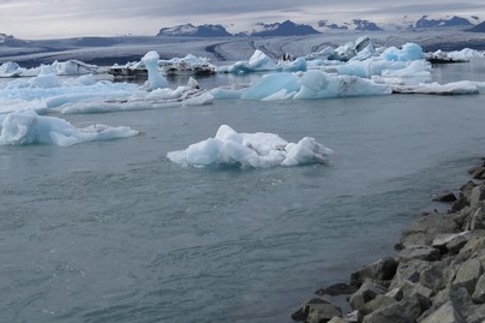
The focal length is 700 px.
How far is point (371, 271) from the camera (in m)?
4.406
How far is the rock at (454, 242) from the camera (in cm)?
463.3
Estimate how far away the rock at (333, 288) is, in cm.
437.1
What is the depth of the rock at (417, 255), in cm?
450.8
